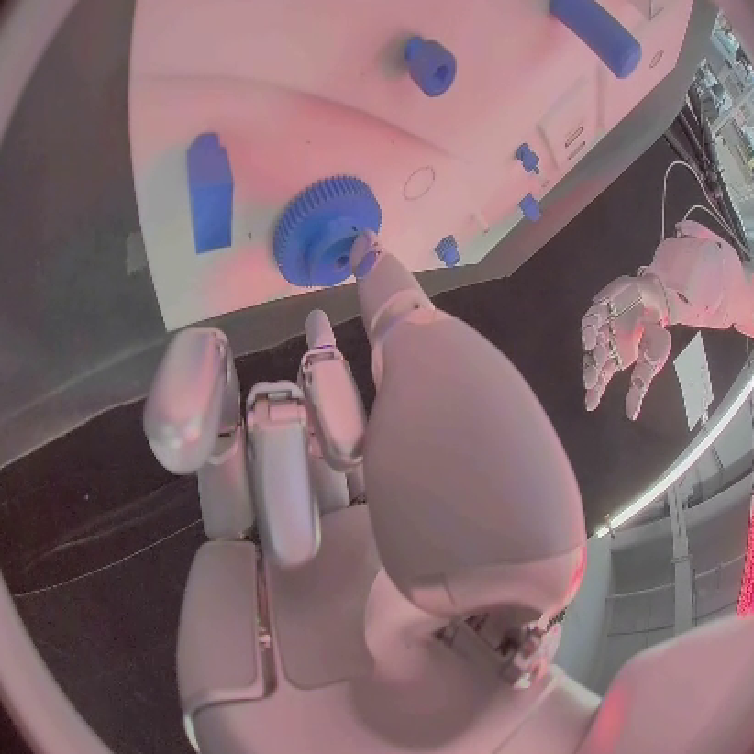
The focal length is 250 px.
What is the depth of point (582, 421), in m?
0.832
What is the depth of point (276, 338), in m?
0.211
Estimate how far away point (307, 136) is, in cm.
7.9
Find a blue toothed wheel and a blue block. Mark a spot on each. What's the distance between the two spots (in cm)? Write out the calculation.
Blue toothed wheel: at (316, 235), depth ≈ 11.1 cm
Blue block: at (208, 171), depth ≈ 5.1 cm
Offset in the image plane ≈ 1.6 cm
Depth offset = 11.1 − 5.1 = 6.0 cm
Total distance = √(offset in the image plane² + depth offset²) = √(1.6² + 6.0²) = 6.2 cm
